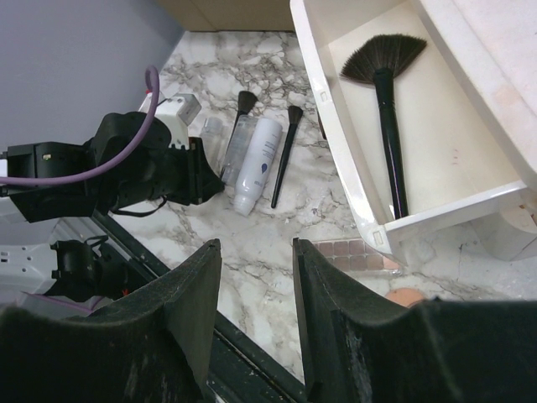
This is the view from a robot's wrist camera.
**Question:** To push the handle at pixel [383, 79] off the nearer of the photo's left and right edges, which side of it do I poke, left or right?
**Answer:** left

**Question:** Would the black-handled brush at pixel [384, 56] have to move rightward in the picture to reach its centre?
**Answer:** no

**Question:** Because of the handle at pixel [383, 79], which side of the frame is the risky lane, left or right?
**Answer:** right

